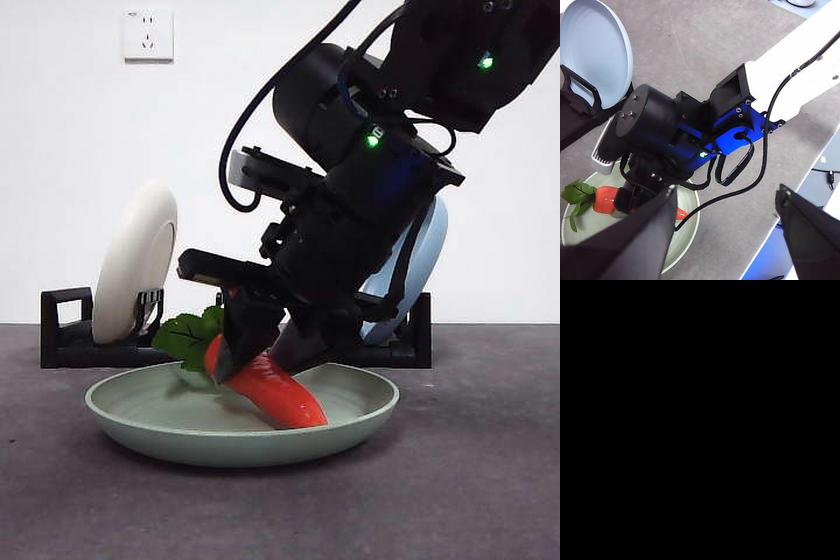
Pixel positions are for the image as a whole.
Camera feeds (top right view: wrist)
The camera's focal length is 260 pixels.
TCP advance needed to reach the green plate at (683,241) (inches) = 8.2
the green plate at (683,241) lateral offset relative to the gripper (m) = 0.067 to the left
